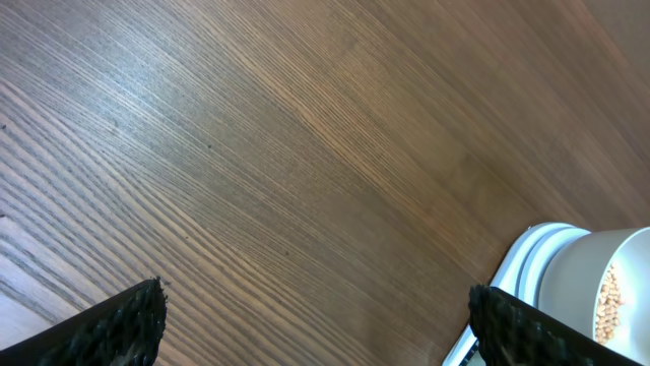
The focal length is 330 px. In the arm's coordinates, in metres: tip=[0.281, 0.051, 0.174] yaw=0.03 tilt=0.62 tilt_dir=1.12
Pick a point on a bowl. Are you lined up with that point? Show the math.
Bowl: at (579, 265)
Going straight down, the gripper lands at: (253, 242)
Gap right in the image ≈ 0.275 m
Gap up in the image ≈ -0.019 m
Image right, in the arm's axes = (cos(yaw), sin(yaw)) = (cos(0.03), sin(0.03)) = (1.000, 0.030)
Image up, in the arm's axes = (-sin(yaw), cos(yaw)) = (-0.030, 1.000)
Move = gap right × image right + gap up × image up = 0.275 × (1.000, 0.030) + (-0.019) × (-0.030, 1.000) = (0.276, -0.011) m
Goal = tip + move = (0.281, 0.051) + (0.276, -0.011) = (0.557, 0.040) m
Distance to move = √(0.276² + (-0.011)²) = 0.276 m
Lined up (within 0.02 m)? 0.276 ≥ 0.02, so no
